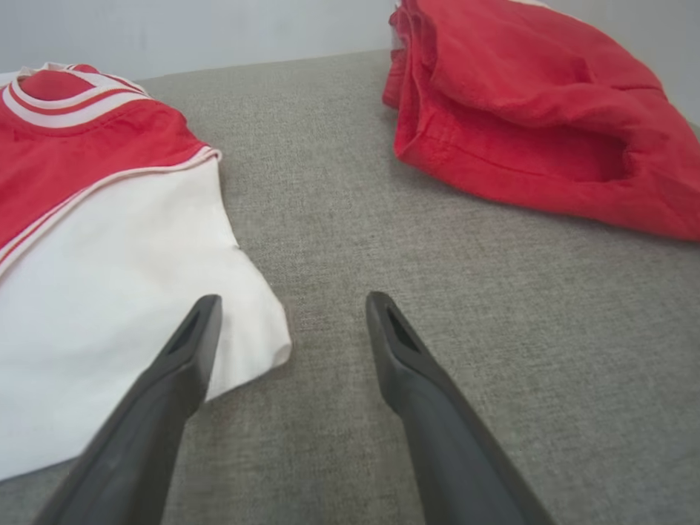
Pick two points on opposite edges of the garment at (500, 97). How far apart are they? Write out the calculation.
Real span ≈ 13.9 cm
Endpoints: (389, 74), (696, 139)
Apparent span = √((696 − 389)² + (139 − 74)²) = 314 px
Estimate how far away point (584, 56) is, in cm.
19.6
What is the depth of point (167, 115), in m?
0.200
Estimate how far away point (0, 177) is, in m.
0.178
